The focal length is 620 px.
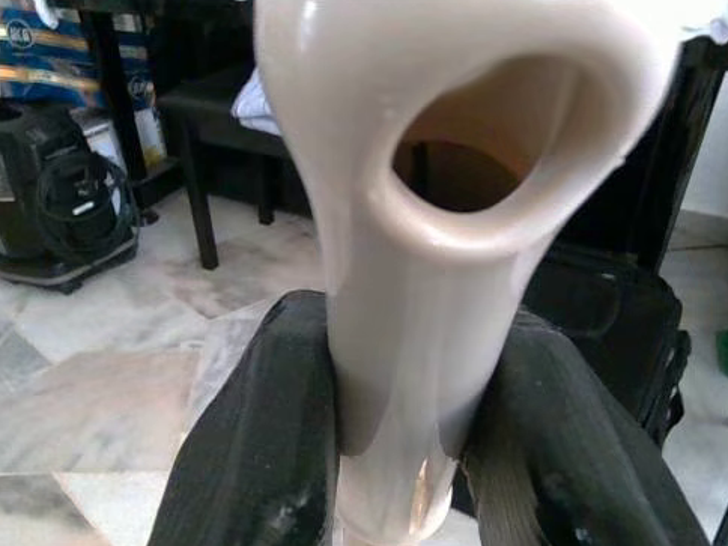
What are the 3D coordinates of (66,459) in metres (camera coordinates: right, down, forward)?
(-0.523, 0.328, 1.063)

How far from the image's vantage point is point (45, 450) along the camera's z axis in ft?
3.54

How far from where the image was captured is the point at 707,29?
85.6cm

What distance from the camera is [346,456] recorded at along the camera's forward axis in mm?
89

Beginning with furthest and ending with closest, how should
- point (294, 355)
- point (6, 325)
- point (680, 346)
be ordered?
point (6, 325)
point (680, 346)
point (294, 355)

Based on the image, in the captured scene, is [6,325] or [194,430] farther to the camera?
[6,325]

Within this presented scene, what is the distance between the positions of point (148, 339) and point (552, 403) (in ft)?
4.46

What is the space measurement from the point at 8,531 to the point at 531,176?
1.14m

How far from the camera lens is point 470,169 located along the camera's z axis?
0.207 feet

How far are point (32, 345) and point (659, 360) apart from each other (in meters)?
1.23

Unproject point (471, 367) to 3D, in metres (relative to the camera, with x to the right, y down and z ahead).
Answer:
(0.012, 0.011, 0.070)

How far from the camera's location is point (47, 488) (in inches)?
39.92

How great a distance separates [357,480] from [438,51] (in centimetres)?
6.6

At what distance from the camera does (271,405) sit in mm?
67

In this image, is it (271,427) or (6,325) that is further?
(6,325)

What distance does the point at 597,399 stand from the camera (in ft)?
0.23

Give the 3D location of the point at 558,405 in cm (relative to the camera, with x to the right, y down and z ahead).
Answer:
(2.2, 1.5, 6.8)

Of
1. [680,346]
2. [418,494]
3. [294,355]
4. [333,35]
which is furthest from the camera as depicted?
[680,346]

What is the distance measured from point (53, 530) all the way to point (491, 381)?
1084mm

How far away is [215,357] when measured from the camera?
1.28 meters

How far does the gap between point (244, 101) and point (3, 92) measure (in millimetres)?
658

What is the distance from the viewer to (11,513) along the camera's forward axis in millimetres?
975

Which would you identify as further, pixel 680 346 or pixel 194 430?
pixel 680 346
